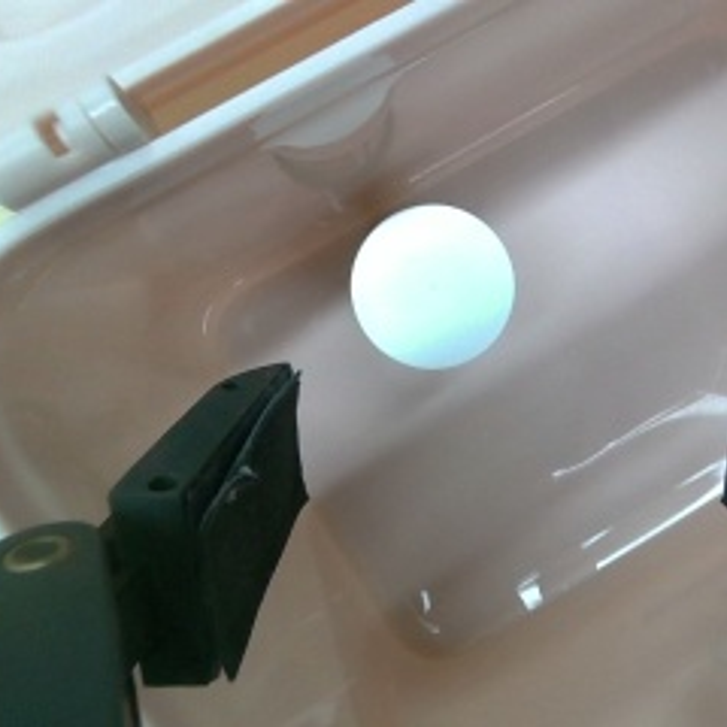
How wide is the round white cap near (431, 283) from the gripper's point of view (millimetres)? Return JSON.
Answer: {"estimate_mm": 40}
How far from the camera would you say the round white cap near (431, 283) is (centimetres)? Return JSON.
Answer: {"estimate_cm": 16.0}
